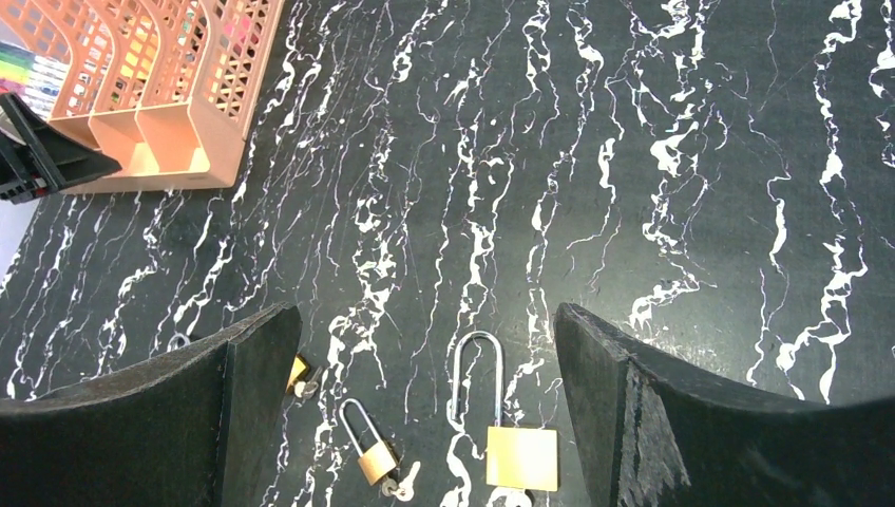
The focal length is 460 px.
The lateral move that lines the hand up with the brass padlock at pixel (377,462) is 2.1 in left.
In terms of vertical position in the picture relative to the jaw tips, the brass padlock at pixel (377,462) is further down.
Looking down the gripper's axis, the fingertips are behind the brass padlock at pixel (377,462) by 1.5 in.
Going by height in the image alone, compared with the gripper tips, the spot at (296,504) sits lower.
